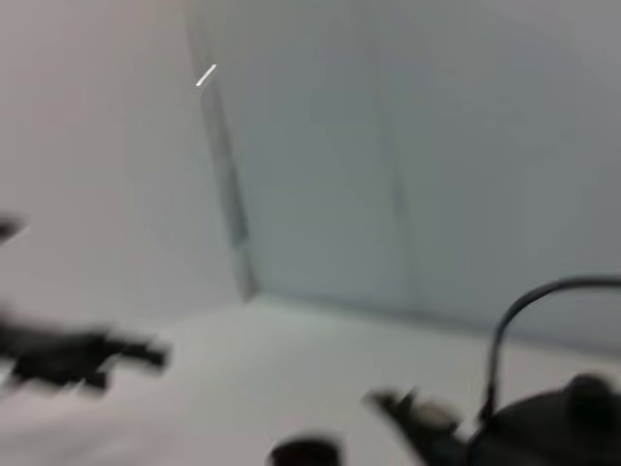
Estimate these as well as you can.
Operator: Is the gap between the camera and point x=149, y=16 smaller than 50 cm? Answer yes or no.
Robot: no
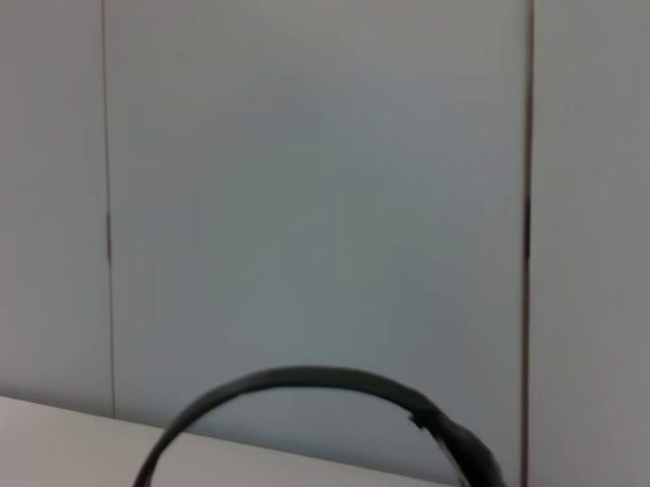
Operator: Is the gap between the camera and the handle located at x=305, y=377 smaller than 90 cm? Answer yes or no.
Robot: yes
